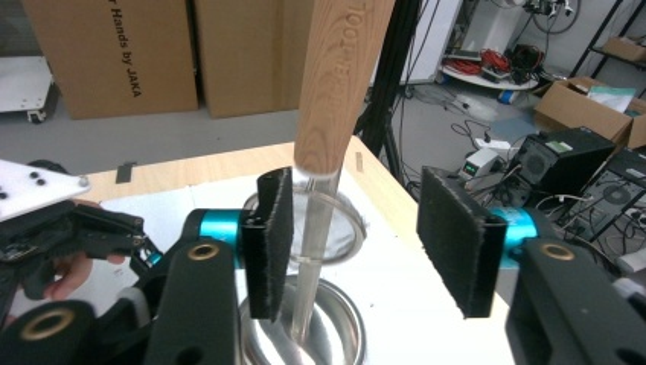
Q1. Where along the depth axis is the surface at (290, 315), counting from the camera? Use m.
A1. About 0.37 meters

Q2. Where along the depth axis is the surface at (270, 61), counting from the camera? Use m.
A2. About 1.77 meters

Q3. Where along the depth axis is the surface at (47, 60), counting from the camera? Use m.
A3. About 1.48 meters

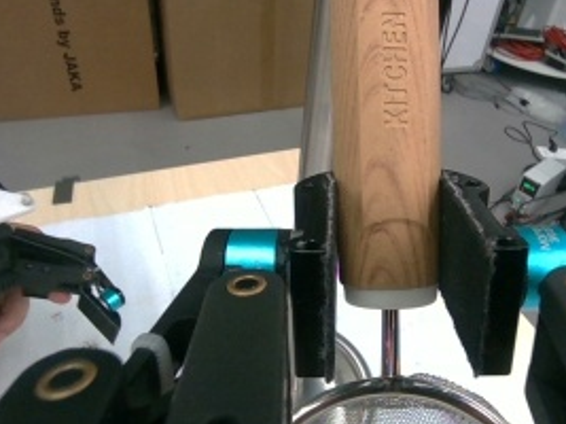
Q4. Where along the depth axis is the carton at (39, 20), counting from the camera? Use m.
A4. About 1.67 meters

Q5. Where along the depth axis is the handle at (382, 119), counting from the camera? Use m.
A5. About 0.10 meters

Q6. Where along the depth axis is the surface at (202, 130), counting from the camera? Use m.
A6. About 1.92 meters

